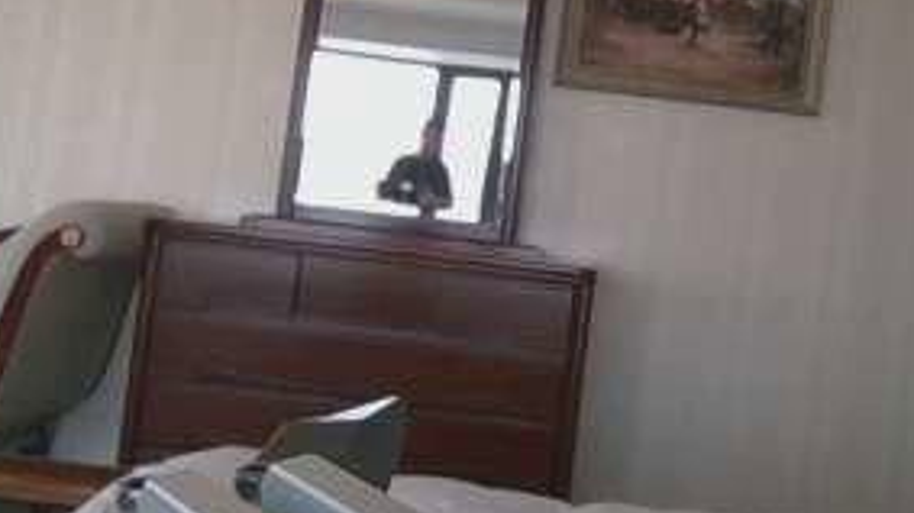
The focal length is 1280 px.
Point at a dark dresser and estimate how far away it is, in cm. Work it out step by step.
Position in the image: (276, 324)
Edges: (137, 335), (578, 371)
Size in the image = sqrt((578 - 137)^2 + (371 - 335)^2) = 442 px
Real size ≈ 111.1 cm
Depth = focal length * real size / size in the image = 1280 * 111.1 / 442 = 321.7 cm
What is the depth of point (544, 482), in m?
3.200
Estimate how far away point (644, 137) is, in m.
3.740
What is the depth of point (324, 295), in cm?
322.1
